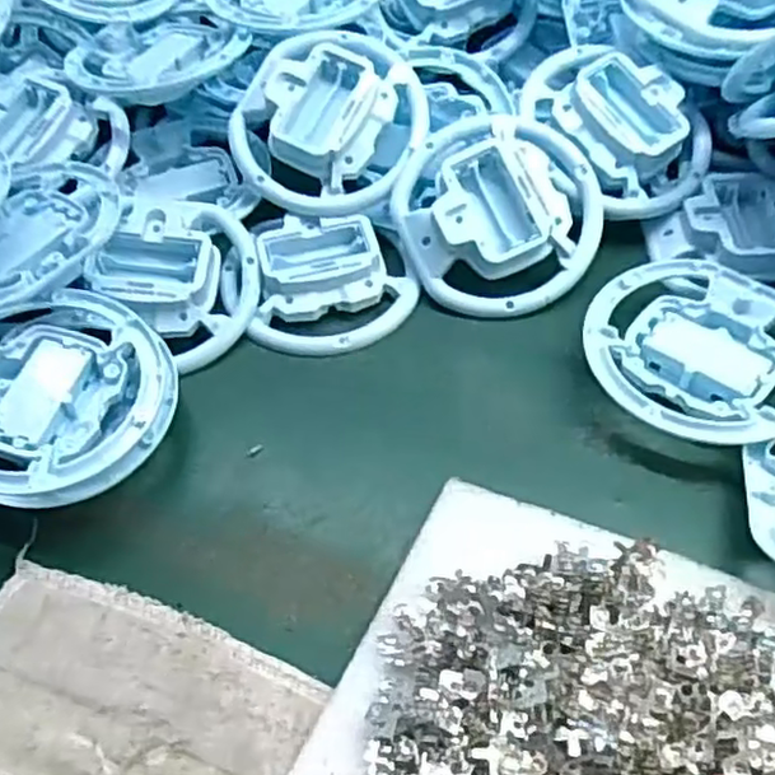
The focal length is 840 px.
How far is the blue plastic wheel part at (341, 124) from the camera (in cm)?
43.9
